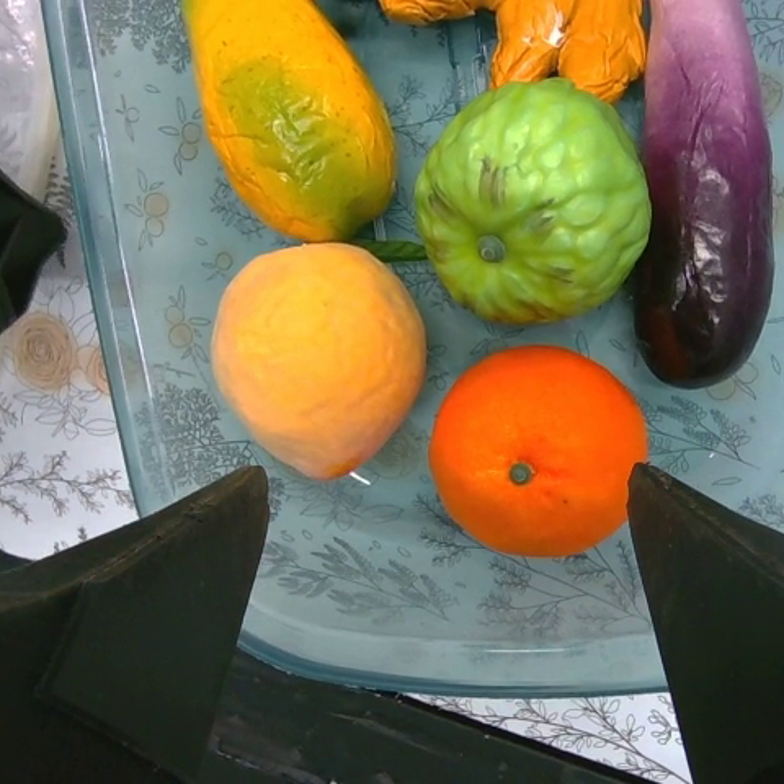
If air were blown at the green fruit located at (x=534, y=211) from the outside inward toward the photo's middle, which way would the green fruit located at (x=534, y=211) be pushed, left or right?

Left

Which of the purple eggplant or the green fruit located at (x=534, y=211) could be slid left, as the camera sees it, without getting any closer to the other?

The green fruit

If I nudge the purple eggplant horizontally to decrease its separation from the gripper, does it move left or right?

Left

